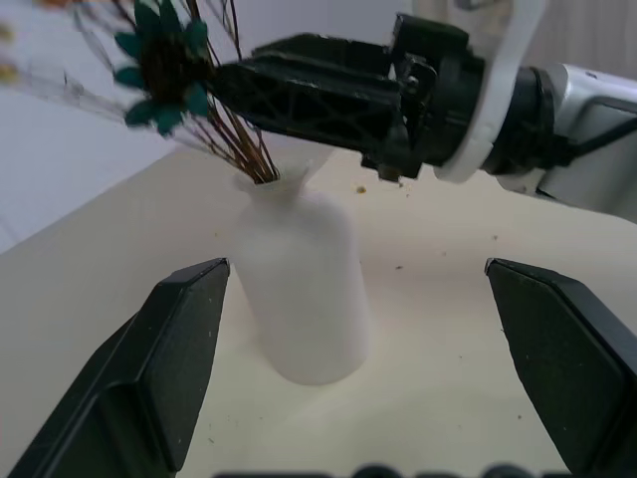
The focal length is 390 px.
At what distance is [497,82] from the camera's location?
5.86 inches

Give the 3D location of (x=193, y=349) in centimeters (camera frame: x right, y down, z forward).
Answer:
(-2.5, 2.1, 7.7)

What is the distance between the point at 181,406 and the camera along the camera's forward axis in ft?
0.232

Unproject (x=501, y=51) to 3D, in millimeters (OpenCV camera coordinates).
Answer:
(68, -70, 144)

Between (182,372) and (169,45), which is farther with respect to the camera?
(169,45)

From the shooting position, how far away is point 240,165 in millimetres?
210

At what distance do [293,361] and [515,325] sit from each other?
186mm

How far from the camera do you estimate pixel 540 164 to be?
16.6 cm

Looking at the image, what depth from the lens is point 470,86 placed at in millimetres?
153

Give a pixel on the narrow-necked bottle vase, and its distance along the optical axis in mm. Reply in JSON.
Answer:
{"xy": [298, 290], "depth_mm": 226}

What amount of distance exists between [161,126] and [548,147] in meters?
0.157

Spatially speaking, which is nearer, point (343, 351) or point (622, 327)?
point (622, 327)

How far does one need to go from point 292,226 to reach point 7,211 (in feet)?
1.826

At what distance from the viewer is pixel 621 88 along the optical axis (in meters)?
0.156

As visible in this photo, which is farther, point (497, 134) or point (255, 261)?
point (255, 261)

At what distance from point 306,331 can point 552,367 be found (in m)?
0.176

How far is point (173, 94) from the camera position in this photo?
14.6 centimetres

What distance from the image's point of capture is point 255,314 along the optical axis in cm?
24.9
